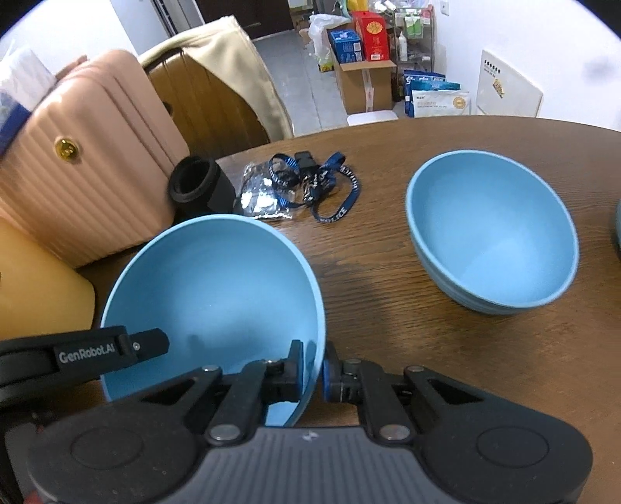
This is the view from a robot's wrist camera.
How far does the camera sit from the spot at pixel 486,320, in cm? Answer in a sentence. The spot at pixel 486,320 has a depth from the camera of 21.9 centimeters.
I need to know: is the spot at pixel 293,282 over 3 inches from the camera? Yes.
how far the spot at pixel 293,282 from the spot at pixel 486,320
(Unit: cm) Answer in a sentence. The Euclidean distance from the spot at pixel 293,282 to the spot at pixel 486,320 measures 17.6 centimeters.
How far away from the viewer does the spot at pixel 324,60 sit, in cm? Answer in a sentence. In this image, the depth of the spot at pixel 324,60 is roughly 165.0 centimeters.
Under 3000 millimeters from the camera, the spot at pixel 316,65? Yes.
